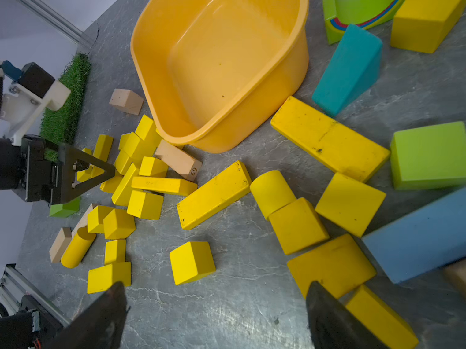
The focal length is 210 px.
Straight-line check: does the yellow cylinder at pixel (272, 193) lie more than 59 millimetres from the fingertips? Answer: yes
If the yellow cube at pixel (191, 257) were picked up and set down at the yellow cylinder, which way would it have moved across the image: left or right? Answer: right
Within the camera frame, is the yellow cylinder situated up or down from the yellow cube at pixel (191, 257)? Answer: up
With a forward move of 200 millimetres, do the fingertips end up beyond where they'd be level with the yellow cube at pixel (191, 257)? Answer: yes
